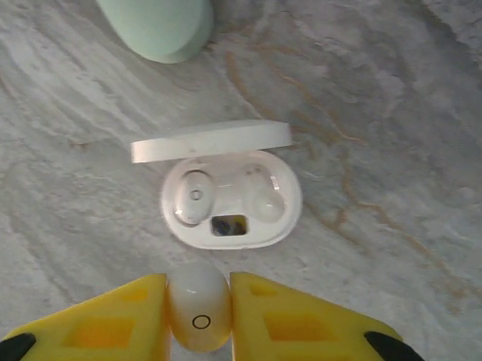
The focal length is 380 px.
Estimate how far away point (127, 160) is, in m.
0.191
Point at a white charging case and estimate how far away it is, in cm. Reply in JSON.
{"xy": [217, 150], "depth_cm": 12.2}
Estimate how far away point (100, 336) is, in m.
0.072
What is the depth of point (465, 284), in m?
0.148
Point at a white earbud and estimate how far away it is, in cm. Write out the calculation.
Location: (199, 299)
Opposite edges: (197, 263), (202, 352)
Apparent span = sqrt((202 - 197)^2 + (352 - 263)^2) = 89 px
Physical span ≈ 2.0 cm
Depth = focal length * physical span / apparent span = 380 * 2.0 / 89 = 8.5 cm
